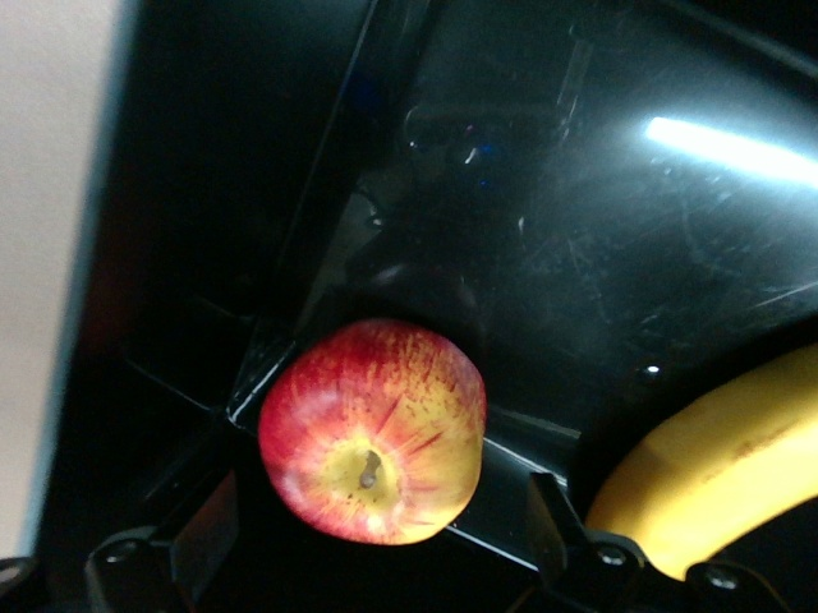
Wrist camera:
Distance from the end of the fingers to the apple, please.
Approx. 42mm
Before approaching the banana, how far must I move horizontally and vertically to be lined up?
Right 113mm, up 14mm
